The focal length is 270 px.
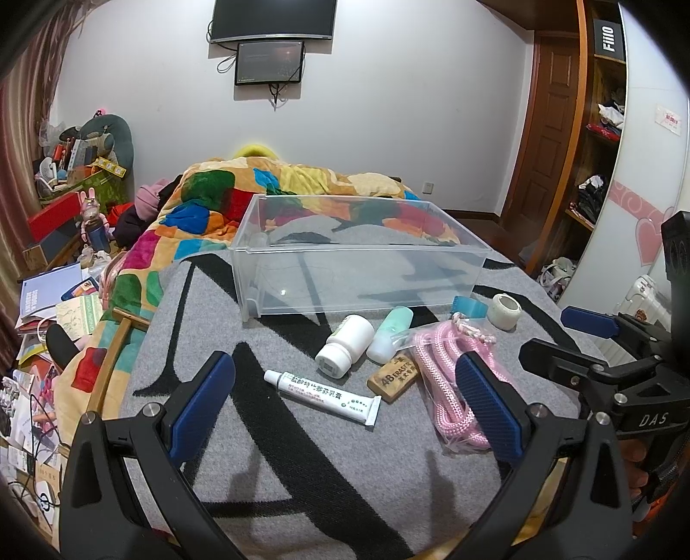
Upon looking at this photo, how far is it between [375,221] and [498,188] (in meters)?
2.403

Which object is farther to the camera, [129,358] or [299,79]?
[299,79]

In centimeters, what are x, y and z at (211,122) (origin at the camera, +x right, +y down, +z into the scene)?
(-83.6, -97.6, 129.5)

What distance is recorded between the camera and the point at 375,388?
0.182 m

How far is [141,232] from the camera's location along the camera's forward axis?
749mm

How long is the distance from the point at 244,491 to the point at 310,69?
5.996 feet

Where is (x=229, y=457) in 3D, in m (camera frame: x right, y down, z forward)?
(-0.074, 0.114, 0.128)

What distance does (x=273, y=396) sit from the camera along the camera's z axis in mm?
174

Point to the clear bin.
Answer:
(358, 254)

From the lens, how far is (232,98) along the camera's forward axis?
124.4cm

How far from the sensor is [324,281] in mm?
235

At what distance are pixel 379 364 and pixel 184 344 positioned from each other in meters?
0.172

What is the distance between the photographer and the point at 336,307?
0.841ft

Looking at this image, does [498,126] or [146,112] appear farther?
[498,126]

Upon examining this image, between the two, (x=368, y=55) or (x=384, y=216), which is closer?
(x=384, y=216)

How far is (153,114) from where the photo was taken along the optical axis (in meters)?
1.104

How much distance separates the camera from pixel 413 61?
51.96 inches

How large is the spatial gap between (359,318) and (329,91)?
1.687 metres
